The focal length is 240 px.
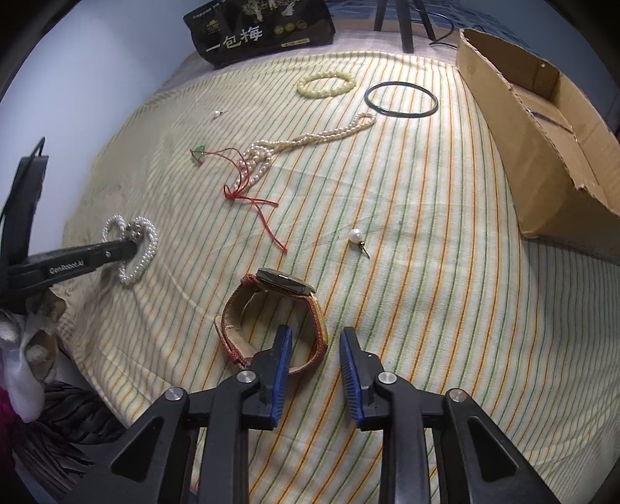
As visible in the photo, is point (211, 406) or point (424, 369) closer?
point (211, 406)

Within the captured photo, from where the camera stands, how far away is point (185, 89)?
0.286 m

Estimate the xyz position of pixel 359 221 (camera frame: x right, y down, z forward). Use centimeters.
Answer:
(2.9, -2.9, 14.0)

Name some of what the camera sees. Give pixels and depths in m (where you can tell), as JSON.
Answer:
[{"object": "watch", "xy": [279, 310], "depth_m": 0.135}, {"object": "cardboard box", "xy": [522, 128]}]

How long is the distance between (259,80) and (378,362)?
12.95 inches

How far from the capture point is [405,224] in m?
0.133

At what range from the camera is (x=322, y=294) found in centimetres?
13.3

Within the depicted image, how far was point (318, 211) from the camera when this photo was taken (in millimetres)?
148

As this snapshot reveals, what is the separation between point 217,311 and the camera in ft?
0.474

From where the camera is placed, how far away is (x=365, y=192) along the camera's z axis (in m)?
0.145

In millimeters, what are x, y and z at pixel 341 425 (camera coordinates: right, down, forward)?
(16, 83, 108)

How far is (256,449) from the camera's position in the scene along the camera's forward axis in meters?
0.112

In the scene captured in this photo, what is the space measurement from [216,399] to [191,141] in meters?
0.262

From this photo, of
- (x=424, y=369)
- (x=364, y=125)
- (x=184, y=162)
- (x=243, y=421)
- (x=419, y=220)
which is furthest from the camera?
(x=184, y=162)

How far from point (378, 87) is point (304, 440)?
0.294 metres

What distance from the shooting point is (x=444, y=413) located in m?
0.060

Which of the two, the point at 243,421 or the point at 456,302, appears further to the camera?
the point at 456,302

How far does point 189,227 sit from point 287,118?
0.431 feet
